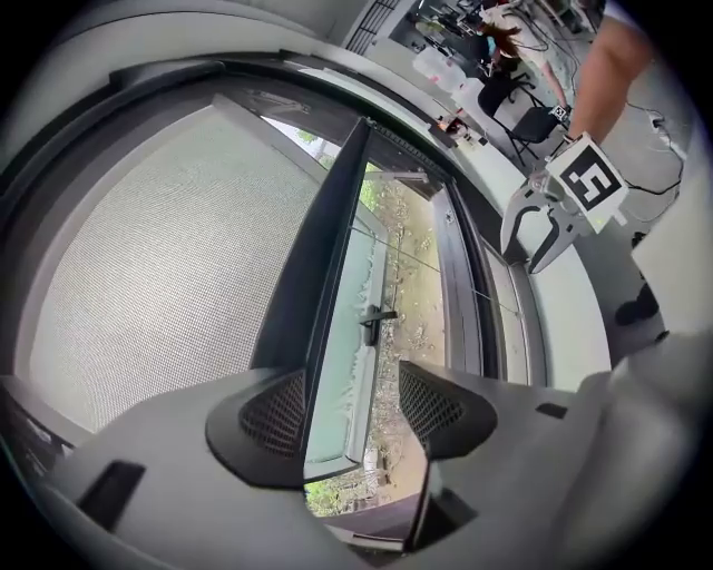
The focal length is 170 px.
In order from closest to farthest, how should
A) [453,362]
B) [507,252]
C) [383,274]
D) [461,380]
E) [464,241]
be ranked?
1. [461,380]
2. [507,252]
3. [453,362]
4. [464,241]
5. [383,274]

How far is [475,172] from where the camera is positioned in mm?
1099

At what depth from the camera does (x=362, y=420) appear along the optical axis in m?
0.369

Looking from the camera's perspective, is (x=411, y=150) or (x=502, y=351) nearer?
(x=502, y=351)

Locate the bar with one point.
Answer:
[333,233]

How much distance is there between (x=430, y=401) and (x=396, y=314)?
317 mm

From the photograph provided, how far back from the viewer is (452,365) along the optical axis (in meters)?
0.286

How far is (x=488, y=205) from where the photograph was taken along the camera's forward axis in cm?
48.9

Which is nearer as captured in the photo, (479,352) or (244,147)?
(479,352)

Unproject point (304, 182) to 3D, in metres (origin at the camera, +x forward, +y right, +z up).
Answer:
(0.459, -0.154, 0.313)

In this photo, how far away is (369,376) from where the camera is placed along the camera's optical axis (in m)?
0.423

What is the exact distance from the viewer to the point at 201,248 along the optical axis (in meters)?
0.238

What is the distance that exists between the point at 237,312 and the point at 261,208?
9.38 inches

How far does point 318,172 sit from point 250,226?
0.978 ft

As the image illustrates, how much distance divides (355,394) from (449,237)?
18.98 inches

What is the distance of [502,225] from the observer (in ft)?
0.641

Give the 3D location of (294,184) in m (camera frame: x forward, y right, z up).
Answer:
(0.428, -0.173, 0.287)

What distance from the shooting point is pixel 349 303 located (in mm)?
475
